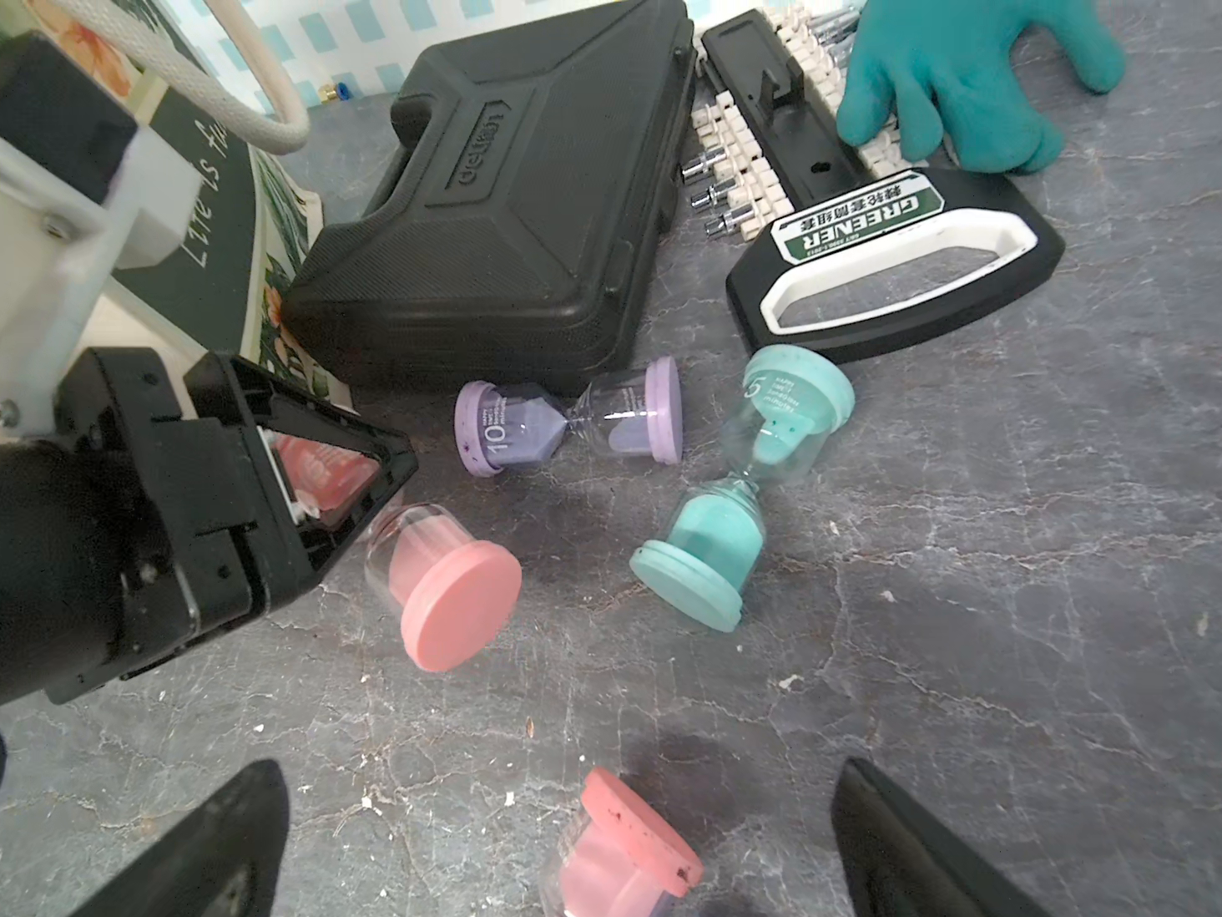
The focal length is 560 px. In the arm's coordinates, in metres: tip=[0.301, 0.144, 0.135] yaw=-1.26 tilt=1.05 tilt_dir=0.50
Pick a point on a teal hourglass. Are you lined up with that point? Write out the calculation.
Teal hourglass: pixel (737, 495)
Going straight down, the gripper lands at: (656, 829)
Error right in the image ≈ 0.037 m
Error up in the image ≈ 0.103 m
Image right, in the arm's axes = (cos(yaw), sin(yaw)) = (cos(-1.26), sin(-1.26)) = (0.306, -0.952)
Image up, in the arm's axes = (-sin(yaw), cos(yaw)) = (0.952, 0.306)
Move = error right × image right + error up × image up = 0.037 × (0.306, -0.952) + 0.103 × (0.952, 0.306) = (0.109, -0.004) m
Target = tip + move = (0.301, 0.144) + (0.109, -0.004) = (0.410, 0.140) m
Distance to move = √(0.109² + (-0.004)²) = 0.109 m
Lined up (within 0.02 m)? 0.109 ≥ 0.02, so no
